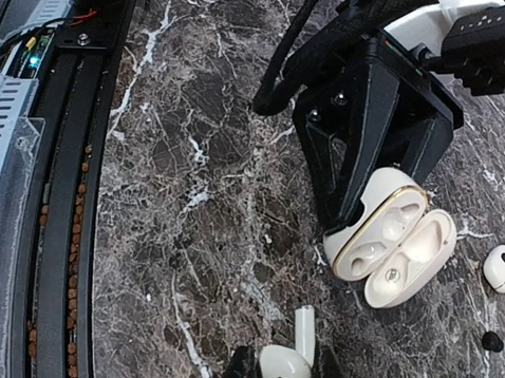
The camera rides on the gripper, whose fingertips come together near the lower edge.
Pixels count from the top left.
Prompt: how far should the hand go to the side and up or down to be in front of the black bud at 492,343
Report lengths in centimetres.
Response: right: 20.2 cm, down: 17.8 cm

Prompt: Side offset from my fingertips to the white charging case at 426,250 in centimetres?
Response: right: 6.1 cm

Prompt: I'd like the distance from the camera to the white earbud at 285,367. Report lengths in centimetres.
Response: about 7.8 cm

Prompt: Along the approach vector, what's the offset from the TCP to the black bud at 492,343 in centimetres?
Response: about 12.5 cm

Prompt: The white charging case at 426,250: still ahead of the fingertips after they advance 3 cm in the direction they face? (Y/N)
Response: Y

